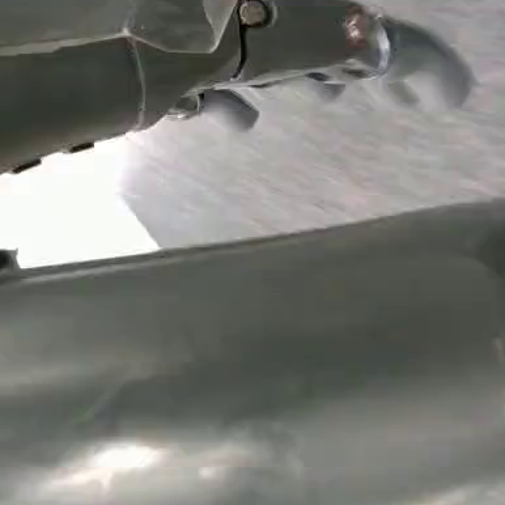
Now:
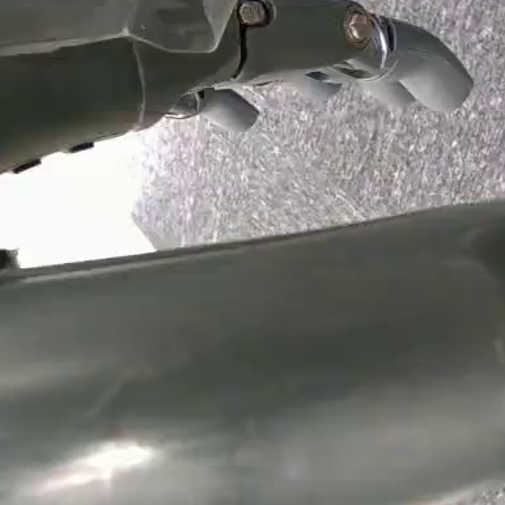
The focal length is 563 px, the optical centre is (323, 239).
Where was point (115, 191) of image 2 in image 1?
[108, 174]
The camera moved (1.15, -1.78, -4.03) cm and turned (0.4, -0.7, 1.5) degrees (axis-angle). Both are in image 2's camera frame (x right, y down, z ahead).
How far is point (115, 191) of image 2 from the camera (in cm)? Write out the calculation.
Match in image 1: (108, 174)
Lens distortion: small
With the camera's turn undone = (108, 174) rotated by (-0.4, 0.7, -1.5) degrees = (114, 184)
Disparity in y = 184 - 191 = -7 px, too small to triangulate
Depth by eye ≈ 162.8 cm
